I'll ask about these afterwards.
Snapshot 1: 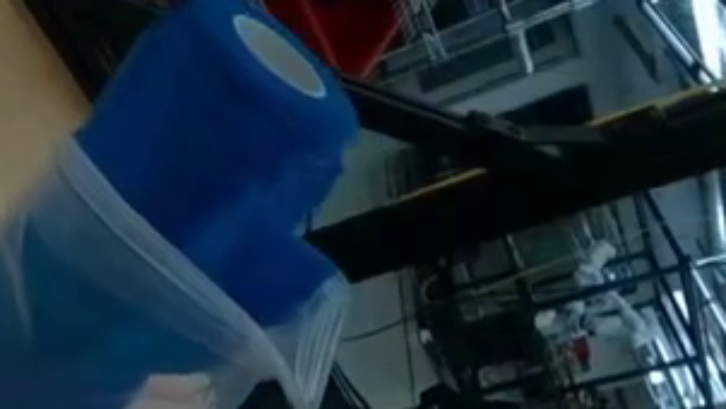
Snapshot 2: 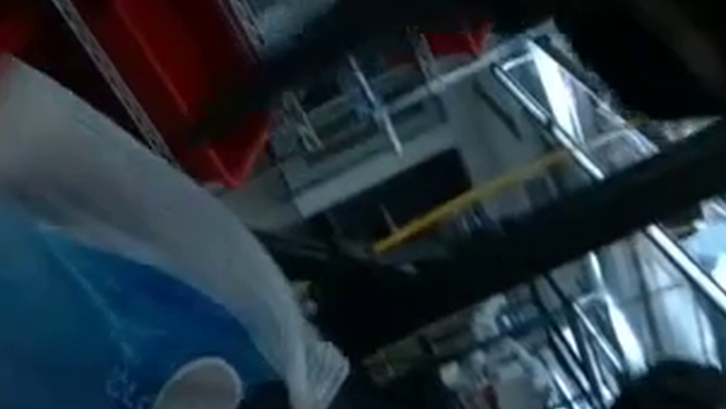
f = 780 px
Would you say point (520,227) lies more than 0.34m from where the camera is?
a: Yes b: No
a: Yes
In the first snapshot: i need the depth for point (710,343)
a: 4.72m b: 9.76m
a: 4.72m
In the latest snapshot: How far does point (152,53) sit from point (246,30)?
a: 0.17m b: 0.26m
b: 0.26m
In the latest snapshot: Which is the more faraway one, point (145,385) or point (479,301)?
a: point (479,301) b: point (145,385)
a: point (479,301)
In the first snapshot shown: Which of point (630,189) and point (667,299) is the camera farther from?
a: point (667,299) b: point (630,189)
a: point (667,299)
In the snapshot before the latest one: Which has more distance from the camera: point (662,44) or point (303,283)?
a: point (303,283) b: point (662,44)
b: point (662,44)
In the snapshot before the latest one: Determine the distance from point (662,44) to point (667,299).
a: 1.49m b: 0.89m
a: 1.49m
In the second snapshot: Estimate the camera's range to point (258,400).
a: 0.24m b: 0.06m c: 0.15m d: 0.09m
d: 0.09m
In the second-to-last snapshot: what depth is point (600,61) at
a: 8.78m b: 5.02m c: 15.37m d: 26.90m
b: 5.02m
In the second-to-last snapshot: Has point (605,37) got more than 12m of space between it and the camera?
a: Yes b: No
b: No
